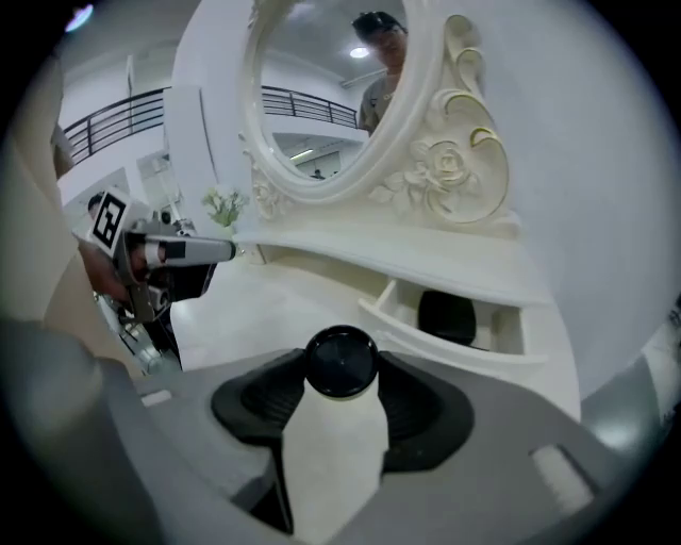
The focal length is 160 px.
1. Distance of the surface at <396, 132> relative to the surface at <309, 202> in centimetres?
The surface at <396, 132> lies at a distance from the surface at <309, 202> of about 24.5 centimetres.
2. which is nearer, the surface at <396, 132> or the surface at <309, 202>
Between the surface at <396, 132> and the surface at <309, 202>, the one that comes first in depth is the surface at <396, 132>.
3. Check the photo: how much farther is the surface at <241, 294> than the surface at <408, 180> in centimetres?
How much farther the surface at <241, 294> is than the surface at <408, 180> from the camera: 12.5 centimetres.
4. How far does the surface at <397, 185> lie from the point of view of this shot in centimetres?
The surface at <397, 185> has a depth from the camera of 24.2 centimetres.
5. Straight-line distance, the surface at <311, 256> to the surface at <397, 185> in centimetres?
Measured point to point, the surface at <311, 256> and the surface at <397, 185> are 28.9 centimetres apart.
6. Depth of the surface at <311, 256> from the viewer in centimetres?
The surface at <311, 256> is at a depth of 44.5 centimetres.
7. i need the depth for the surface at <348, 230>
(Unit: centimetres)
The camera's distance to the surface at <348, 230> comes out to 30.1 centimetres.
